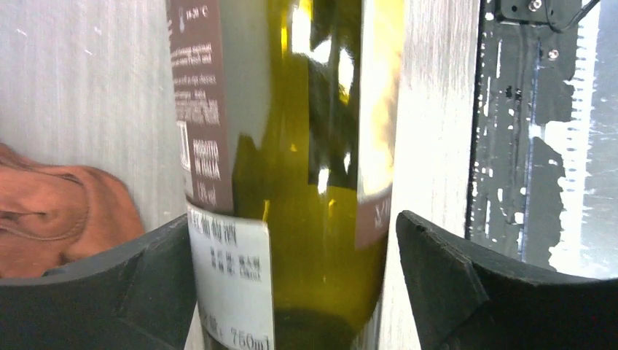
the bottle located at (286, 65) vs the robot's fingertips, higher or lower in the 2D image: Higher.
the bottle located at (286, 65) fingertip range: 86 mm.
